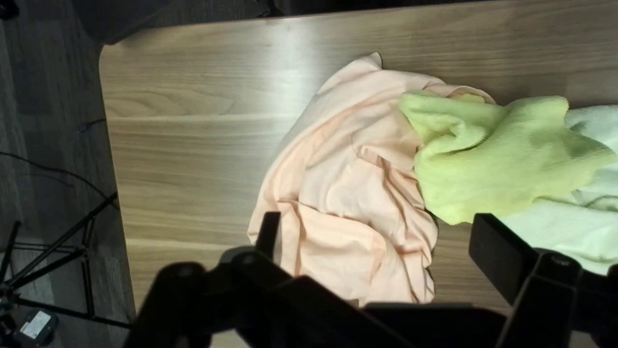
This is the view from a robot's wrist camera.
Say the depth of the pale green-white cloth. 352 mm.
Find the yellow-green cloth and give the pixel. (497,154)
